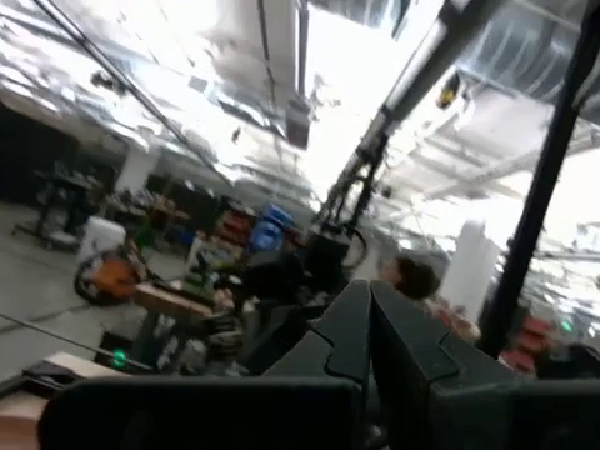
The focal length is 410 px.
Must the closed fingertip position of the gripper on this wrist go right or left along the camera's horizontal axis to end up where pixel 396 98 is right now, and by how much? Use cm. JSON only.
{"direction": "right", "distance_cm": 60.3}

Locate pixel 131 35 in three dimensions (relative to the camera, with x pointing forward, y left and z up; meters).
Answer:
(4.560, 1.811, 2.055)

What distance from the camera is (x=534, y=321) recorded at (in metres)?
4.950

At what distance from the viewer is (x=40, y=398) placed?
2.273ft

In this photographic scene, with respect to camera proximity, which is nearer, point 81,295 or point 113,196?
point 81,295

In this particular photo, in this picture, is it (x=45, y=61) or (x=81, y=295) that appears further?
(x=45, y=61)

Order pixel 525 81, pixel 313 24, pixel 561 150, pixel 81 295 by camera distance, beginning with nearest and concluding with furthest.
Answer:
pixel 561 150
pixel 525 81
pixel 313 24
pixel 81 295

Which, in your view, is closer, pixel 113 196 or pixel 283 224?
pixel 283 224

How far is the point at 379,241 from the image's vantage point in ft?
18.155

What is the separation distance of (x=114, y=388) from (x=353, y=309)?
0.180 feet

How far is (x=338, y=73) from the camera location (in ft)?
12.260

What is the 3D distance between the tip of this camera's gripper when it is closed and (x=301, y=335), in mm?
356

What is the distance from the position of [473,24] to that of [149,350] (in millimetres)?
2069

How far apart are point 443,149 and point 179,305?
144.27 inches

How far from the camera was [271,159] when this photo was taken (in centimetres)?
567.5

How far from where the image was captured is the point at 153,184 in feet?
18.658

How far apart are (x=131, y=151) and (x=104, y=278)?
2.065 m

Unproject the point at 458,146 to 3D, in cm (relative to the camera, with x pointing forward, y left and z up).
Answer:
(433.6, -175.0, 86.3)

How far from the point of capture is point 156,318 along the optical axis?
1878mm

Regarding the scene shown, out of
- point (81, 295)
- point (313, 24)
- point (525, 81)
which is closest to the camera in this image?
point (525, 81)

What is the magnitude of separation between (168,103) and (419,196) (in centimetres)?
363.6

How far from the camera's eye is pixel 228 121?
568.9 cm

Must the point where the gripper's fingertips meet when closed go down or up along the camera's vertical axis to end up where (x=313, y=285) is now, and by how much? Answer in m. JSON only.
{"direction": "down", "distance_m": 0.058}

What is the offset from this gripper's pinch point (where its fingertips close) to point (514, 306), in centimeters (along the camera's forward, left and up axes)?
(62.0, -38.5, -13.5)

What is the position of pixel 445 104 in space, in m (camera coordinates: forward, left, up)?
(3.466, -1.285, 1.062)

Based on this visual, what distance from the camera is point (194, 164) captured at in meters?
5.695

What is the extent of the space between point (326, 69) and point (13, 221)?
484.8 centimetres
